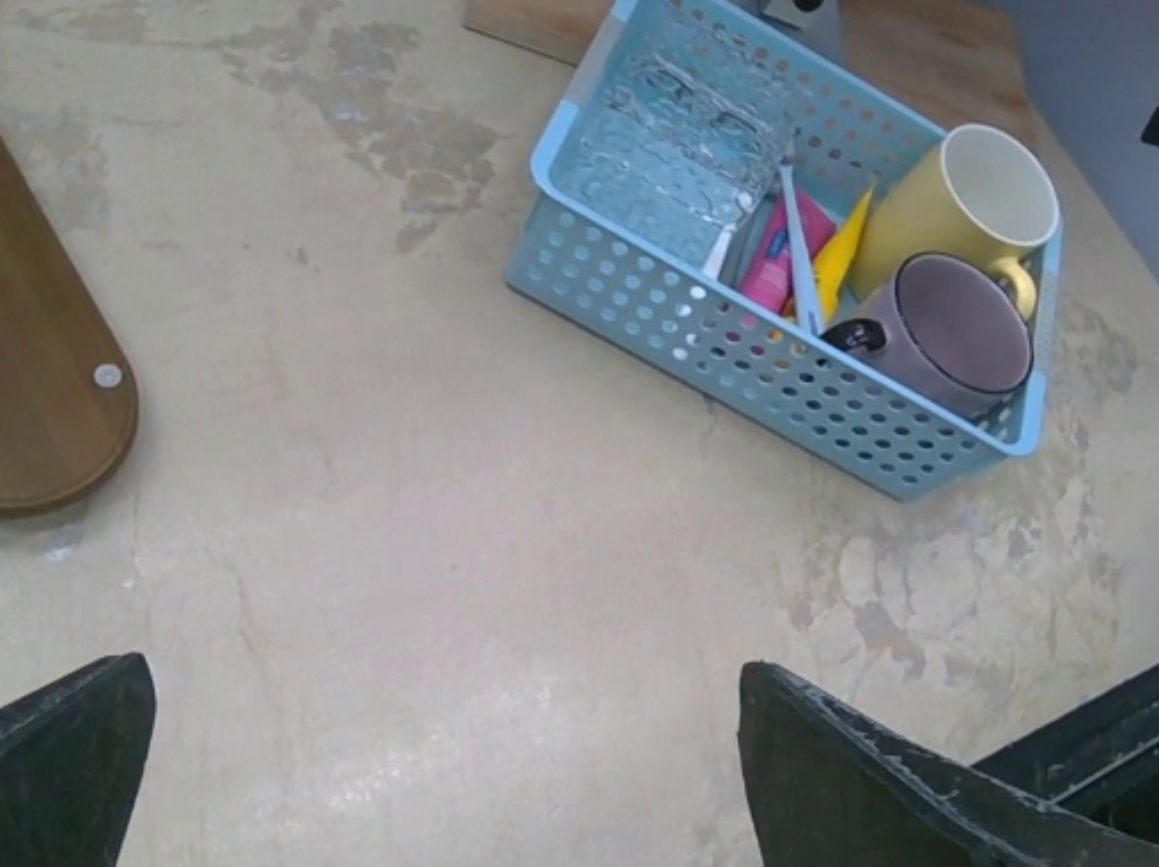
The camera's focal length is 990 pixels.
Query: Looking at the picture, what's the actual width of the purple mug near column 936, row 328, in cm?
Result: 9 cm.
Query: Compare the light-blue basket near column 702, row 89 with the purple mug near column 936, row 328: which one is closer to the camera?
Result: The purple mug.
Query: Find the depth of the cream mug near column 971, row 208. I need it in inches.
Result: 22 in.
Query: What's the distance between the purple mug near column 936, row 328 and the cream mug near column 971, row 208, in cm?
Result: 11 cm.
